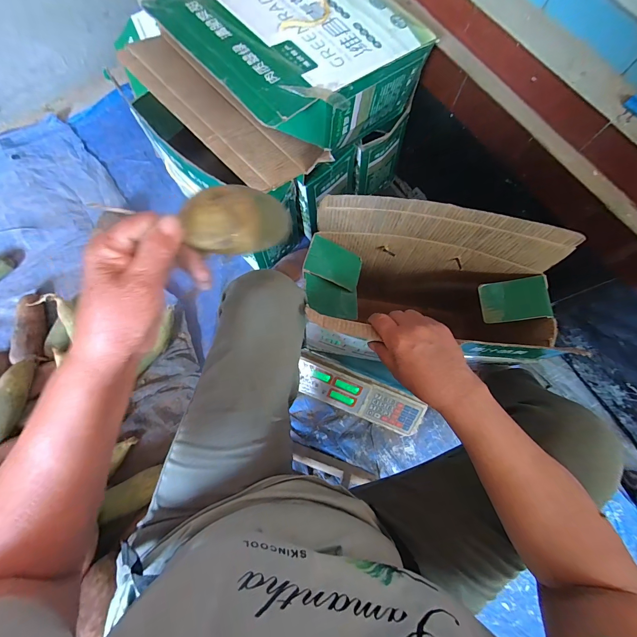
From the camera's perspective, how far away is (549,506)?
0.981 ft

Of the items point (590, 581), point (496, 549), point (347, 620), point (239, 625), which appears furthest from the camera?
point (496, 549)

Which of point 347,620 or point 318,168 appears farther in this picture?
point 318,168

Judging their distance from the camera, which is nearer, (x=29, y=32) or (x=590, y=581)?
(x=590, y=581)

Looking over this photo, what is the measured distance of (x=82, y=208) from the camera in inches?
34.73

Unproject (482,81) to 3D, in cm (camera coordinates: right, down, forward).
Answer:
(26.4, -38.2, 52.7)

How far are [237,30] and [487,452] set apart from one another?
0.574m

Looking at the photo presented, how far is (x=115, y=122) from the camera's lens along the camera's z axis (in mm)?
919

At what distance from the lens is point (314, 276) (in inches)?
19.40

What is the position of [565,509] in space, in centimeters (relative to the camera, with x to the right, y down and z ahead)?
(22.6, 17.5, 29.8)

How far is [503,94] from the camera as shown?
1.684 ft

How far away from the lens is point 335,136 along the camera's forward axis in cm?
47.3

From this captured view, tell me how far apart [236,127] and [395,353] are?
1.395 ft

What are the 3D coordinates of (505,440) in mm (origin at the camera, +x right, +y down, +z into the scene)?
(183, 120, 320)

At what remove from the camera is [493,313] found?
50.3cm

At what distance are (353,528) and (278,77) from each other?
0.531 metres

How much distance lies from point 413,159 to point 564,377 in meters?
0.637

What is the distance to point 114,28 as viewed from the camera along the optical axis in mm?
878

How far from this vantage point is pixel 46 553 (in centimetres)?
24.2

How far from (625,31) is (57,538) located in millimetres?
781

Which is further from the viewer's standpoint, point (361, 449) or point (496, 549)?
point (361, 449)

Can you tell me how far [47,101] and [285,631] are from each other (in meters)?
1.323

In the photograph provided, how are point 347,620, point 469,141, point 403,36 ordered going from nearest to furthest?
point 347,620
point 403,36
point 469,141
